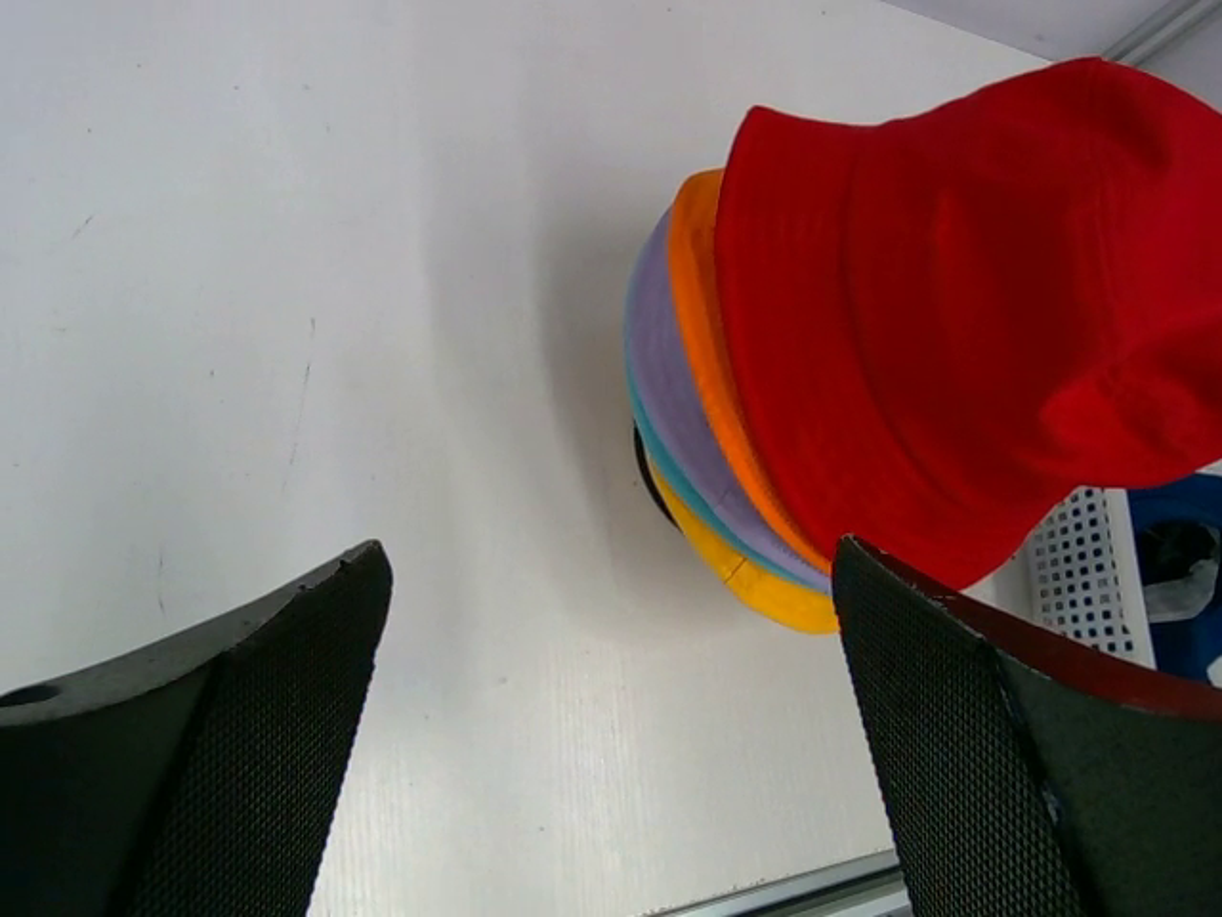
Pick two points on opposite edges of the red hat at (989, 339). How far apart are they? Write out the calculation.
Real span ≈ 19.1 cm
Opposite edges: (954, 102), (1020, 541)
Span in the image = sqrt((1020 - 954)^2 + (541 - 102)^2) = 444 px
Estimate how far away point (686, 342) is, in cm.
30.3
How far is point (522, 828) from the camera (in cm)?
37.6
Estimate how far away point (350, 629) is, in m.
0.126
